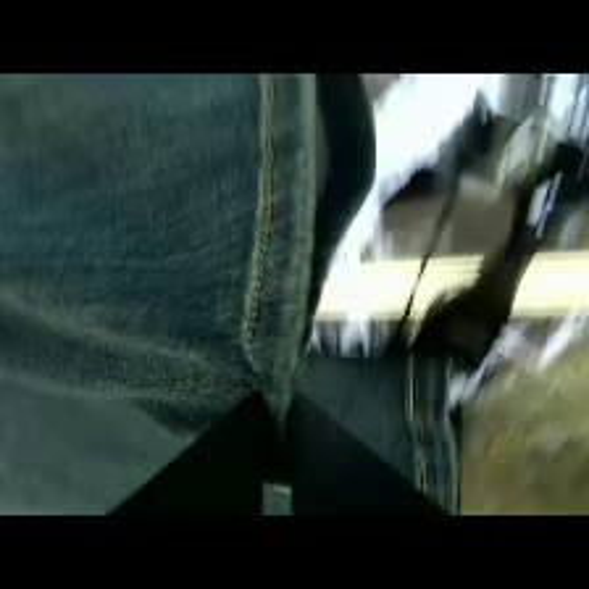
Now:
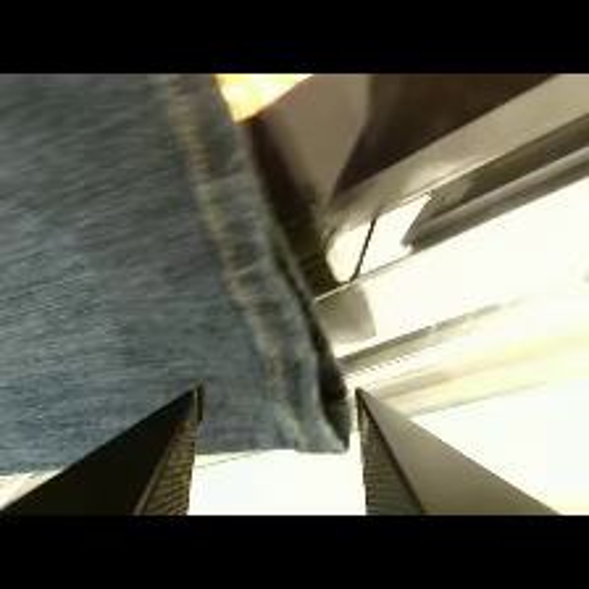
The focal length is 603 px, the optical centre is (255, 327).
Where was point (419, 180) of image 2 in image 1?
out of view
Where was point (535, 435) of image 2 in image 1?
out of view
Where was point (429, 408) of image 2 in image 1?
out of view
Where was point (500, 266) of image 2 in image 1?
out of view
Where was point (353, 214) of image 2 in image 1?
out of view
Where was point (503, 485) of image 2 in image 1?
on the gripper
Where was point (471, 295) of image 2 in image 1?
out of view
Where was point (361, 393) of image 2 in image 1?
on the gripper
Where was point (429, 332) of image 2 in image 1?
out of view
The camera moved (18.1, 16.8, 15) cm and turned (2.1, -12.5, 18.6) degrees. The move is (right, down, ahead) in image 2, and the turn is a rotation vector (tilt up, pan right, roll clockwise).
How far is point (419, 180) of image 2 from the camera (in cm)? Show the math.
In image 1: out of view, so can't triangulate
Estimated depth ≈ 17.4 cm
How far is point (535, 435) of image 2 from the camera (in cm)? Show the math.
In image 1: out of view, so can't triangulate
Estimated depth ≈ 21.1 cm
